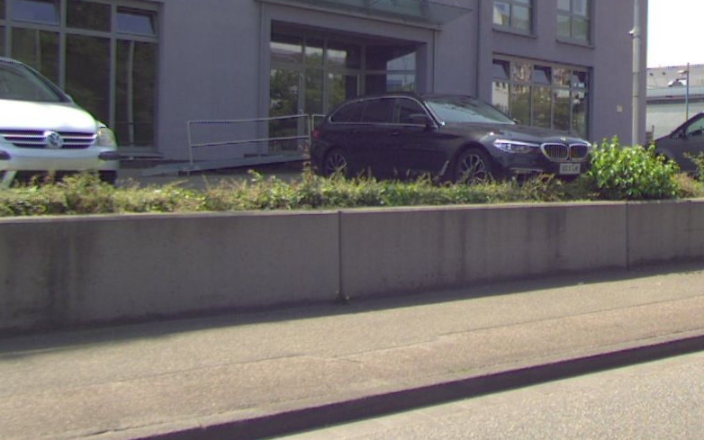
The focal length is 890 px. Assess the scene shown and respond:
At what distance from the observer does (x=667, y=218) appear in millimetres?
11151

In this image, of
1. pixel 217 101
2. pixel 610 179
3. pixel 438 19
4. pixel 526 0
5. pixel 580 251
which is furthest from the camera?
pixel 526 0

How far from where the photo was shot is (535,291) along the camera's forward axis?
9.07 meters

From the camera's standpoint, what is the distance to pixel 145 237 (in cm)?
750

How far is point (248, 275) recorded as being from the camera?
26.2ft

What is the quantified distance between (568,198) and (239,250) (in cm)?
443

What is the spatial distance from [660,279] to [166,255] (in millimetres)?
5441

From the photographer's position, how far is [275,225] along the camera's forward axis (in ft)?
26.6

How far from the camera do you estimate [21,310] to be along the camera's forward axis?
7008 mm

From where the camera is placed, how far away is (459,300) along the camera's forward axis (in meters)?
8.57

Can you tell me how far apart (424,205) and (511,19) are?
1826cm

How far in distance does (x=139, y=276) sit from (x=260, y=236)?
42.4 inches

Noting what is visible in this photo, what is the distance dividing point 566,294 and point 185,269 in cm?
373

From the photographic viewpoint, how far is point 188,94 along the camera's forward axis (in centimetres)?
1972

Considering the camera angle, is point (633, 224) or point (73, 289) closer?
point (73, 289)

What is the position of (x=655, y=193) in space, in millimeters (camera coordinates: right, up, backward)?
(4057, 318, -11500)

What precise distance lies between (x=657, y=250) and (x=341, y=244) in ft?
15.5

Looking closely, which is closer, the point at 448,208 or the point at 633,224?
the point at 448,208

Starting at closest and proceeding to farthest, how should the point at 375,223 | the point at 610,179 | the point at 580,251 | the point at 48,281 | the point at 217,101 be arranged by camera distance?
the point at 48,281 < the point at 375,223 < the point at 580,251 < the point at 610,179 < the point at 217,101

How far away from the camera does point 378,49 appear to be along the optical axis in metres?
29.6

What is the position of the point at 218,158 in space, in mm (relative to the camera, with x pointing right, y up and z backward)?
(-2743, 1259, -19536)

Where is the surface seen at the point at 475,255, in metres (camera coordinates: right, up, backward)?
(1.33, -0.36, -9.38)

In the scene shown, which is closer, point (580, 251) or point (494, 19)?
point (580, 251)
